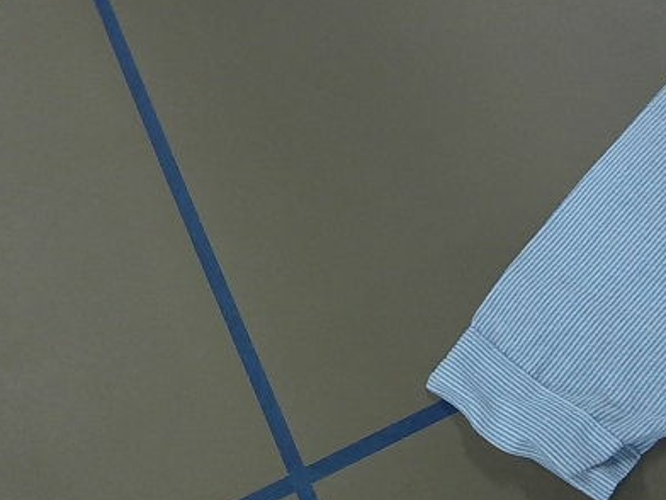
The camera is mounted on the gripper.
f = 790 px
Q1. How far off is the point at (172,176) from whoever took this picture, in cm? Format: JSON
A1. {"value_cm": 51.5}

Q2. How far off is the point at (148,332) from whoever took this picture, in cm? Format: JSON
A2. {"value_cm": 48.6}

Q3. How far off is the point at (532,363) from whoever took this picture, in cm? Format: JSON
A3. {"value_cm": 43.1}

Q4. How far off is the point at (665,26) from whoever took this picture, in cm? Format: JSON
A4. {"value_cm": 47.4}

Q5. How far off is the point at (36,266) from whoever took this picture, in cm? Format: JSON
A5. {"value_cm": 51.5}

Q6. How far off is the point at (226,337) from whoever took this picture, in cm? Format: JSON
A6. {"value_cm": 47.5}

